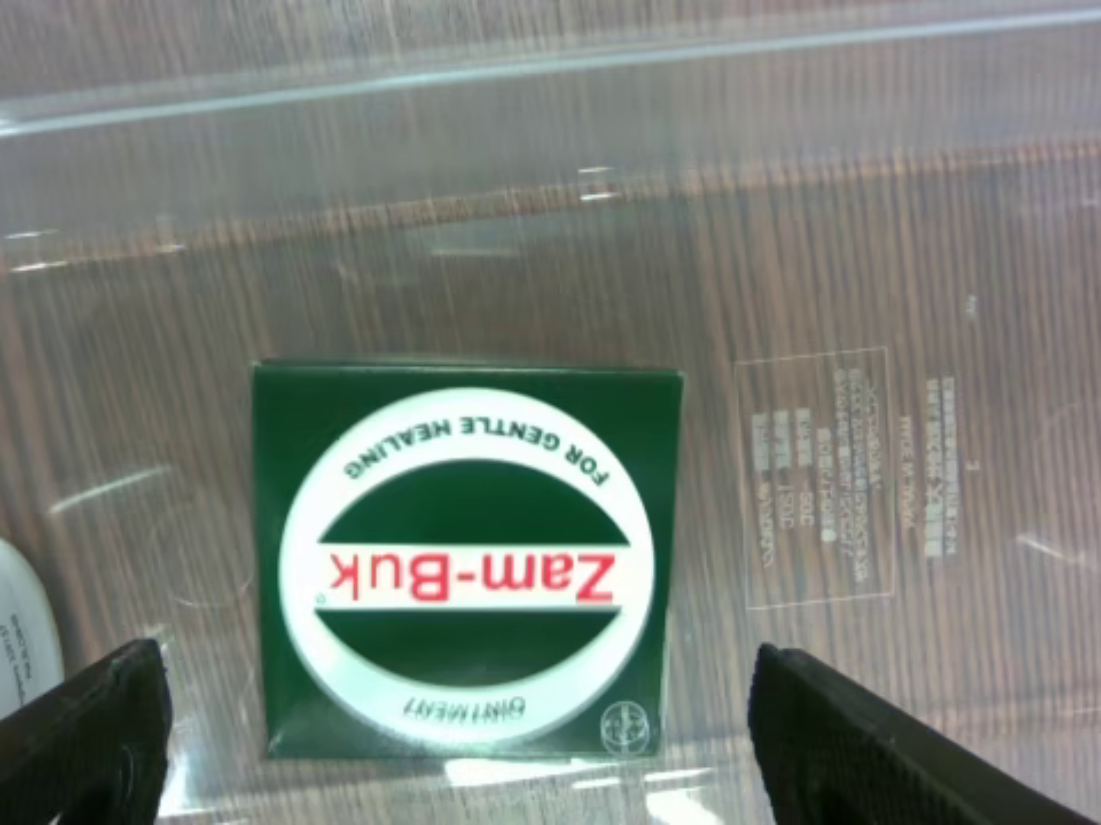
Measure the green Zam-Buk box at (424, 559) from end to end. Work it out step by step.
Physical size ~ 6.1 cm
Edge pixels: (260, 559), (668, 559)
Size in the image = 668 - 260 = 408 px
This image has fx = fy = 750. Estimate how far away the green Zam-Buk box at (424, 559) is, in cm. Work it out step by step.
Distance = focal length * physical size / size in the image = 750 * 6.1 / 408 = 11.2 cm
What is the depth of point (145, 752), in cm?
8.7
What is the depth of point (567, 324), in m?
0.138
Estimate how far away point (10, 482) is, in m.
0.138
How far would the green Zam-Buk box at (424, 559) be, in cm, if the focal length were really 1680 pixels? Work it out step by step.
Distance = focal length * physical size / size in the image = 1680 * 6.1 / 408 = 25.1 cm
